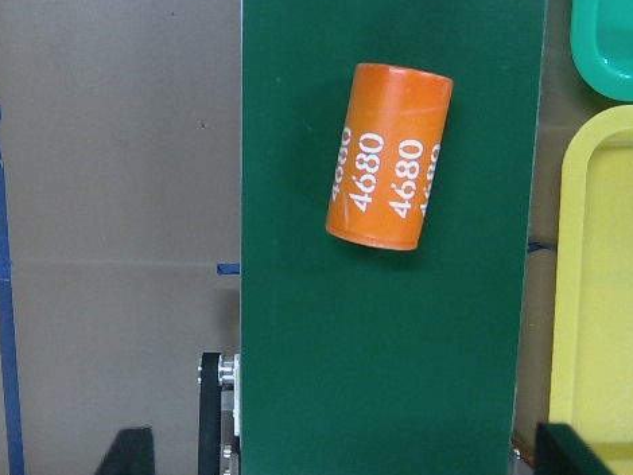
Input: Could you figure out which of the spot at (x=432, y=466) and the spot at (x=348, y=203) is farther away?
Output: spot at (x=432, y=466)
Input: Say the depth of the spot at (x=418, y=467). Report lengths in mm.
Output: 351
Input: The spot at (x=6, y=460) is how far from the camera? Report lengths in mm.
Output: 424
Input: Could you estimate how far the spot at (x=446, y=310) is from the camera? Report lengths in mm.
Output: 332
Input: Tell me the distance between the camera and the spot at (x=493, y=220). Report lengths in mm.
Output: 321
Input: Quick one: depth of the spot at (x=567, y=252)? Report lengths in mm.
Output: 370
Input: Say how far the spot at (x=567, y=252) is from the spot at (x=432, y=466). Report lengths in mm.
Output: 145
